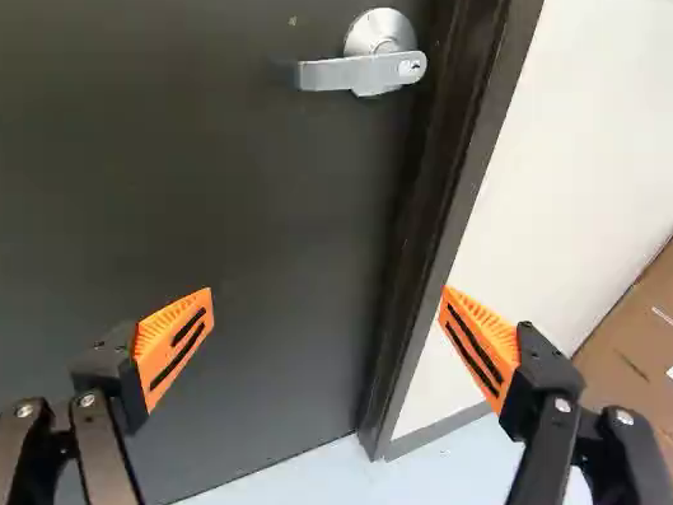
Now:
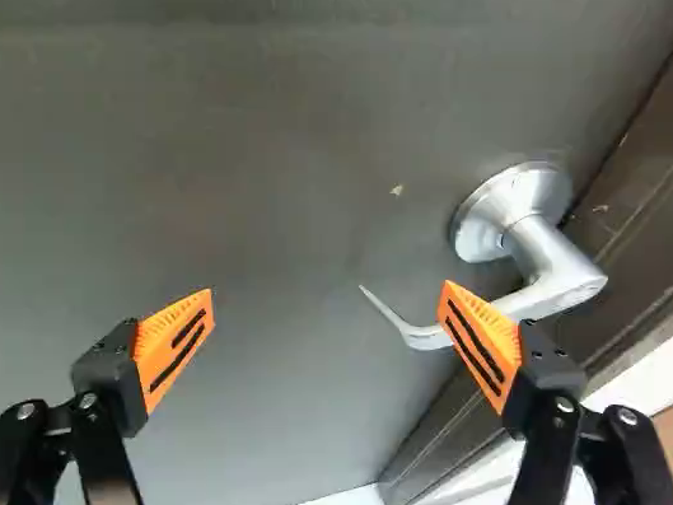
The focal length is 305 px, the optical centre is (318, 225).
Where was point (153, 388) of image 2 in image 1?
on the gripper
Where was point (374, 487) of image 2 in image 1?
[354, 437]
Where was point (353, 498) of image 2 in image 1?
[335, 449]
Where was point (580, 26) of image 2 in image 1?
out of view
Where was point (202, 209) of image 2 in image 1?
[163, 18]
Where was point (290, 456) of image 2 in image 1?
[261, 359]
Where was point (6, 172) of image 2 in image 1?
out of view
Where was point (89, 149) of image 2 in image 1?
out of view
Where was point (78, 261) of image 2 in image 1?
[79, 58]
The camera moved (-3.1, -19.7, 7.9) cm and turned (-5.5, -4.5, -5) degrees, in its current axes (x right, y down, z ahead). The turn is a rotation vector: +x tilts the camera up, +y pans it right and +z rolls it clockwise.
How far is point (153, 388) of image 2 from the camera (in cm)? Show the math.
Same point in image 1: it moves with the camera, so can't triangulate
Estimated depth ≈ 13.0 cm
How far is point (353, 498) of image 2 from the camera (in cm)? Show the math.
Same point in image 1: (335, 449)
Lens distortion: small
Corrected for the turn = (335, 449) rotated by (5.5, 4.5, 5) degrees = (340, 409)
Parallax in y = 409 - 498 = -89 px
Pixels from centre = 409 - 225 = 184 px
Depth = (focal length × move down - pixels from centre × move ahead) / parallax = (305 × (-19.7) - 184 × 7.9) / (-89) = (-6008.5 - 1453.6) / (-89) = -7462.1 / (-89) = 83.8 cm
